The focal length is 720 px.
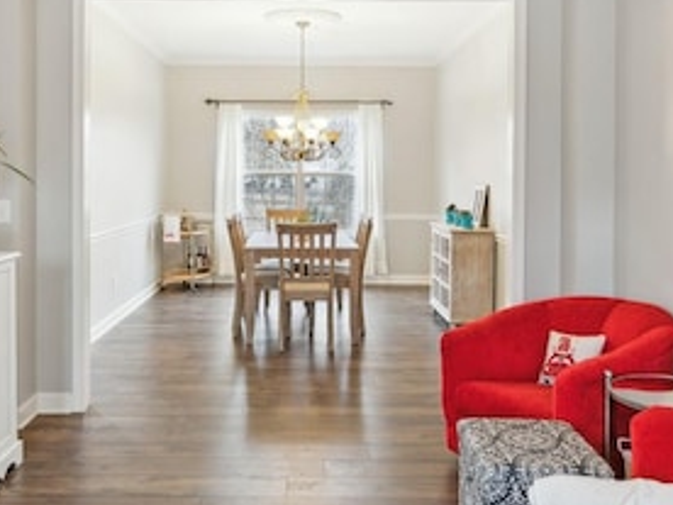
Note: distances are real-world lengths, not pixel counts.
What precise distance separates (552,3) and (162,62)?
5.31 metres

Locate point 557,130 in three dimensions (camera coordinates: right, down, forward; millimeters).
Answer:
(1180, -668, 3884)

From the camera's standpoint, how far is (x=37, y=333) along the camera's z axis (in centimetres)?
387

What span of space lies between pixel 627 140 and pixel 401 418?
185 cm

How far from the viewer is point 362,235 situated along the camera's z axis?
5.59 m

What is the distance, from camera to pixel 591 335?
340 cm

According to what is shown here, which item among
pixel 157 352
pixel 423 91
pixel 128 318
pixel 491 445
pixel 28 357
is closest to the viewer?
pixel 491 445

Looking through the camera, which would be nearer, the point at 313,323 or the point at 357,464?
the point at 357,464

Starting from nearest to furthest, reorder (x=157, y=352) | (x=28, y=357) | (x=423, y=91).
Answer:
(x=28, y=357) → (x=157, y=352) → (x=423, y=91)

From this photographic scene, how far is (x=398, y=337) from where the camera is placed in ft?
19.3

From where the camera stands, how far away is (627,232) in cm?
360

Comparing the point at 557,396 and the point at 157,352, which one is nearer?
the point at 557,396

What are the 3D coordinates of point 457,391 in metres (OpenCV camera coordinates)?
(0.53, 0.60, 3.32)

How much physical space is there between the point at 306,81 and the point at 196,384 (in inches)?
185

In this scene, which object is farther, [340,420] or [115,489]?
[340,420]

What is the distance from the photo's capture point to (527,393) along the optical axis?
10.3 ft

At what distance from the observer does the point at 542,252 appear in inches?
156

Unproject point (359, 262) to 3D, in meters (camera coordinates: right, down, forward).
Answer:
(0.17, 0.06, 5.55)

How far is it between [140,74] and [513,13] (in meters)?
4.40

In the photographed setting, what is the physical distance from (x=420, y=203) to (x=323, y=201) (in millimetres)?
1151

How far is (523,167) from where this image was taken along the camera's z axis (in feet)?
12.8

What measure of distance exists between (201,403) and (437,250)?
3293mm

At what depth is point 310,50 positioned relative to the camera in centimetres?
754
